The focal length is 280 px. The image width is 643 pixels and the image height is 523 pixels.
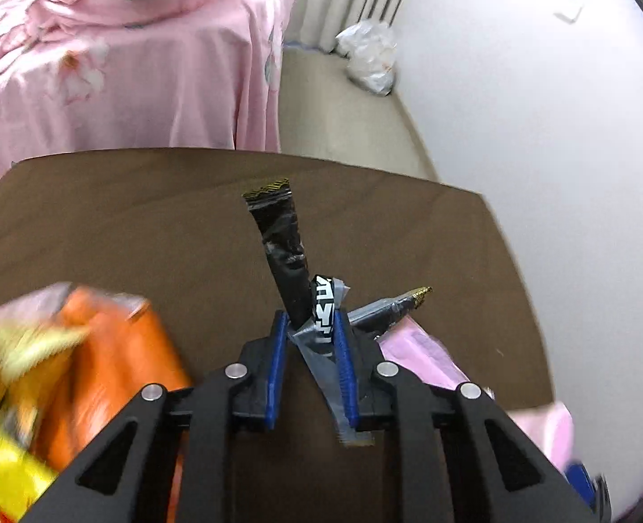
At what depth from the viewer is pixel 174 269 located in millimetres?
140

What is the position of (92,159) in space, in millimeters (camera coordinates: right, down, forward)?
(-178, -79, 147)

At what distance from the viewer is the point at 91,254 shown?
0.12 meters

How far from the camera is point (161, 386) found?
0.07 m

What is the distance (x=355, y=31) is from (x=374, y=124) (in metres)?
0.64

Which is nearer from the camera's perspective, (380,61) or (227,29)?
(227,29)

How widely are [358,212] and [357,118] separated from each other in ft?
3.85

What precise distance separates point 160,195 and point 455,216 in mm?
267

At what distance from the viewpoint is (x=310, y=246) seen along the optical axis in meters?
0.18

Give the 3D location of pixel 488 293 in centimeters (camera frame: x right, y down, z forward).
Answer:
(15.9, 3.1, 22.6)

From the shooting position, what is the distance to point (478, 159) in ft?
2.63

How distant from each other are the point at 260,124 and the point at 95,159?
22.0 cm

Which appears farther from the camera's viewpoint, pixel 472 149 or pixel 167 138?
pixel 472 149

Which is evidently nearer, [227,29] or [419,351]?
[419,351]

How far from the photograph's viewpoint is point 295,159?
21.3 cm

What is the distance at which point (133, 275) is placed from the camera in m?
0.13

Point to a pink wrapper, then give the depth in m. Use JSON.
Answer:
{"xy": [418, 357], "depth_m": 0.147}

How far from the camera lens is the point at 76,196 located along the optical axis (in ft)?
0.43
